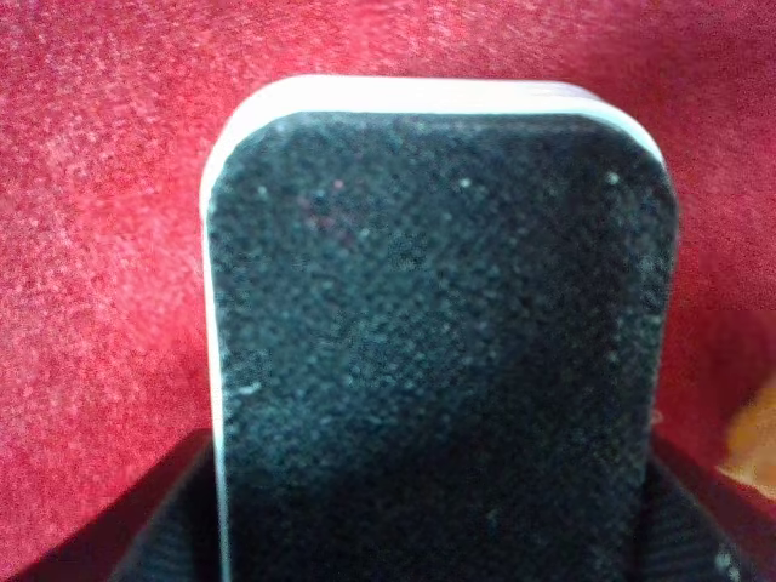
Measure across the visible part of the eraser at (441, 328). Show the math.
Real size ≈ 5.3 cm
Endpoints: (207, 328), (662, 328)
Apparent size = 662 - 207 = 455 px
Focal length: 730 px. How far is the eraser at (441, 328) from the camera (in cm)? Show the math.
Distance from the camera = focal length · real size / apparent size = 730 · 5.3 / 455 = 8.5 cm
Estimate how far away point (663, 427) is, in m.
0.187
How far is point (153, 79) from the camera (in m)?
0.152
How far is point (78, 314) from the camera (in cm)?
16.4
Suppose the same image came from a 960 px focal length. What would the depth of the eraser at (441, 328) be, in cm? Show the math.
Distance from the camera = focal length · real size / apparent size = 960 · 5.3 / 455 = 11.2 cm
